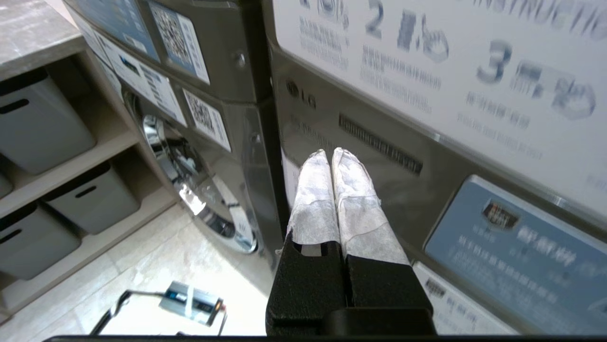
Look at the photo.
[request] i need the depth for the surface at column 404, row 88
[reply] About 0.187 m
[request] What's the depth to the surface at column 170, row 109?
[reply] About 0.582 m
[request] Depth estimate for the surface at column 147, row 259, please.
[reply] About 1.340 m
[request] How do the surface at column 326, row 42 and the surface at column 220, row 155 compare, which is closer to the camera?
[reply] The surface at column 326, row 42
